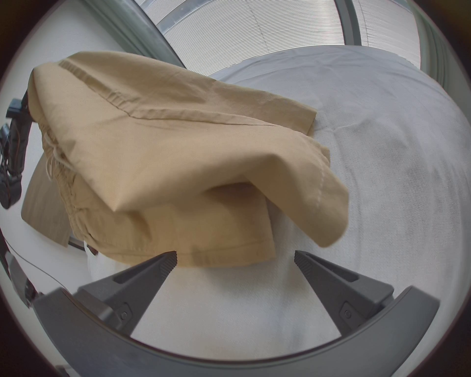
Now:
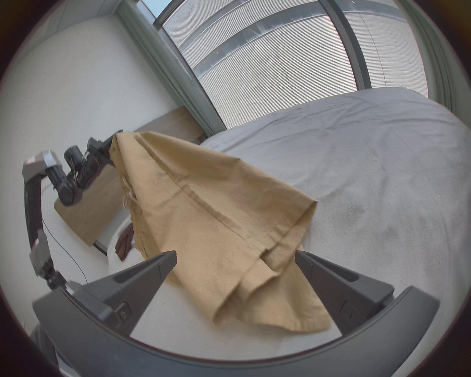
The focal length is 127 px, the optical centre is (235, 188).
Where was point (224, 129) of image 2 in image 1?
hidden
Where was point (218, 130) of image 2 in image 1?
hidden
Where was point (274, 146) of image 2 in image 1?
[261, 81]
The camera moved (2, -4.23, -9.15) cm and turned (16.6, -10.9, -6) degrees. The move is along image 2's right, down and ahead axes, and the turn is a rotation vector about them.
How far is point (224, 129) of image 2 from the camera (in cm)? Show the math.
Same point in image 1: hidden, so can't triangulate
Depth: about 130.0 cm
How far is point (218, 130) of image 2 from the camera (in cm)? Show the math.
Same point in image 1: hidden, so can't triangulate
Depth: about 130.0 cm
